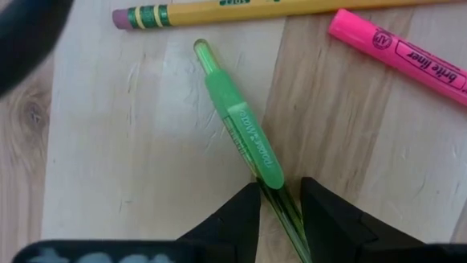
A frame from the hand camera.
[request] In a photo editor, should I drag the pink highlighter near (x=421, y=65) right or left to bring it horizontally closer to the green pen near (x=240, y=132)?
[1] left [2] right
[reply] [1]
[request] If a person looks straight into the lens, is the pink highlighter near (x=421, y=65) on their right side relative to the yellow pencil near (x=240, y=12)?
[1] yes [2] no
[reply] [2]
